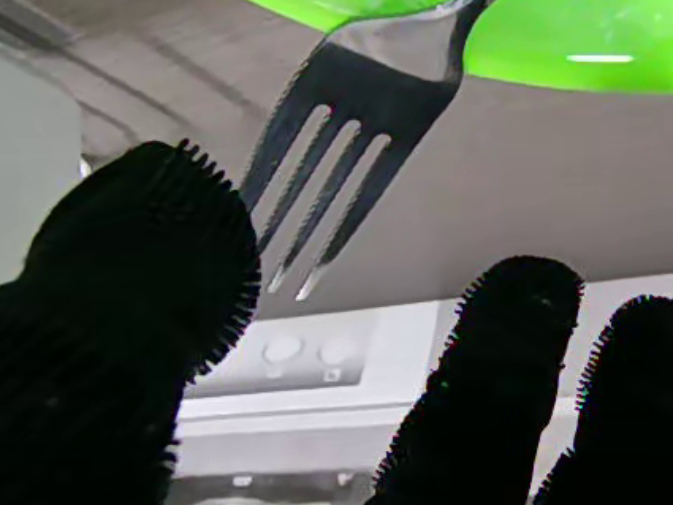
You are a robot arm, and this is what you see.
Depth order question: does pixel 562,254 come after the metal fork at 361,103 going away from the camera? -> yes
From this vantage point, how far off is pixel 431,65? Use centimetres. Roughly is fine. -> About 14 cm from the camera.
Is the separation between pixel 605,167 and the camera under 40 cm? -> yes
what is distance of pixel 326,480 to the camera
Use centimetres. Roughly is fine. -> 45 cm.
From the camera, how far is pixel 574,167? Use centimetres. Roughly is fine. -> It's 29 cm away.
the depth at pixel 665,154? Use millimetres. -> It's about 276 mm away.
